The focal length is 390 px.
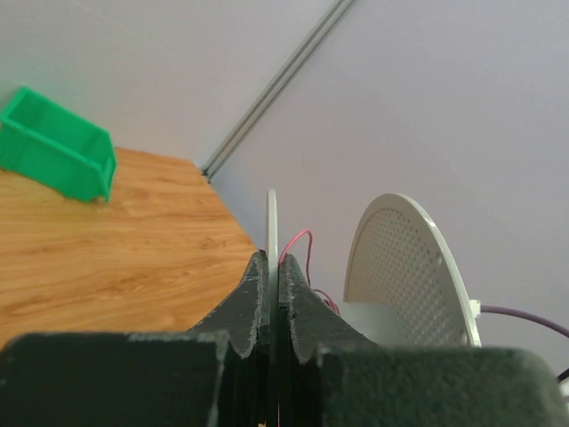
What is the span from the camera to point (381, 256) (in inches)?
8.15

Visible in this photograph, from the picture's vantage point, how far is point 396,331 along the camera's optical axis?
0.177m

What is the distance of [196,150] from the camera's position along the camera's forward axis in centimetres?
98.8

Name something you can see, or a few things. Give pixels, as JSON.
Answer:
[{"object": "thin pink cable", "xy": [296, 237]}]

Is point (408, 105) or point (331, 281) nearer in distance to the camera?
point (408, 105)

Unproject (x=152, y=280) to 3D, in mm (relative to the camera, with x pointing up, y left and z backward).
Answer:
(-105, 207, -597)

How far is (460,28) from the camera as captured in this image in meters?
0.781

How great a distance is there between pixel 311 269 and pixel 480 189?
0.408 metres

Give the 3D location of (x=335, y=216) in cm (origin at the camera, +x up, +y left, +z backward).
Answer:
(-0.8, -12.0, -90.8)

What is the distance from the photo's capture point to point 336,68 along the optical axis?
0.908m

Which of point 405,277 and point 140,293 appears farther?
point 140,293

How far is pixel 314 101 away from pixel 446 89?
0.298 metres

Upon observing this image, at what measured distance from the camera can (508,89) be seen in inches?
29.14

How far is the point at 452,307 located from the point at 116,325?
0.467 metres

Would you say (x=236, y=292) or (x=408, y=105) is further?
(x=408, y=105)

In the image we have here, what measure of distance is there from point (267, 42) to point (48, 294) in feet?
2.198

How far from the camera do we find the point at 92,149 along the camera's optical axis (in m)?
0.667

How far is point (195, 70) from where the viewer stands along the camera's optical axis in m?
0.789
